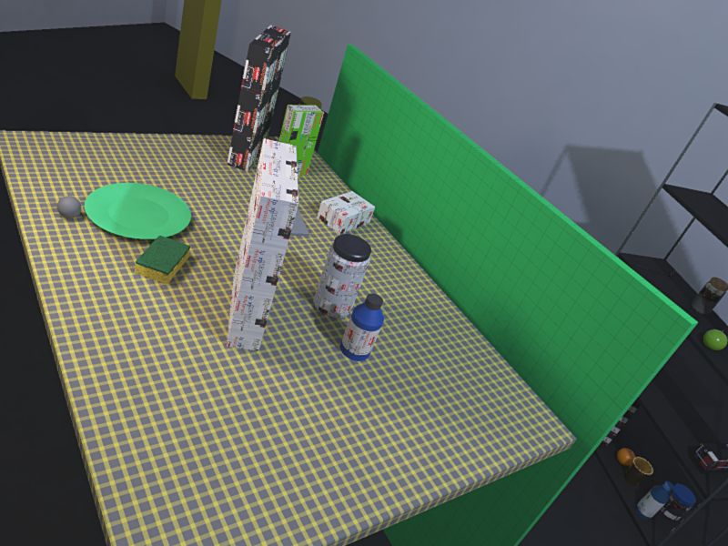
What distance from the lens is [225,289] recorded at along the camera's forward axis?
115.2 cm

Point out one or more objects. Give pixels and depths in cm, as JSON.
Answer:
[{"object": "box", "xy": [345, 212], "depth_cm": 141.7}, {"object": "sponge", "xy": [162, 259], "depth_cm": 112.3}]

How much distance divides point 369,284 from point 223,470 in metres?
0.556

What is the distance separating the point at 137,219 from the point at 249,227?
377 millimetres

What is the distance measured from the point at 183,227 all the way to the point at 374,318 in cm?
46.3

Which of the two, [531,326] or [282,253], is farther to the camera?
[531,326]

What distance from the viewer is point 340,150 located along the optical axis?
5.791ft

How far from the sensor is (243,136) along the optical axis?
148.0cm

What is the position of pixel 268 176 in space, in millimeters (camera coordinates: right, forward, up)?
(-143, 919, 145)

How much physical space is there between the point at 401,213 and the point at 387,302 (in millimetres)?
371

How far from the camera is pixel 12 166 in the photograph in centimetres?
126.3

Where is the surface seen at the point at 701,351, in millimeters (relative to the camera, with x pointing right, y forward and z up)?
(1060, 1926, -248)

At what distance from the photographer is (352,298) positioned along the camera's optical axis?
1.161 m

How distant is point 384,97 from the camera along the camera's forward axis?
157.5cm

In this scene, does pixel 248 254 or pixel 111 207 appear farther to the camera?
pixel 111 207

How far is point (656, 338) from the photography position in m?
1.043

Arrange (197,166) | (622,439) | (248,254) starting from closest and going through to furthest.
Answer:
(248,254), (197,166), (622,439)

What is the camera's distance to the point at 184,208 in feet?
4.263
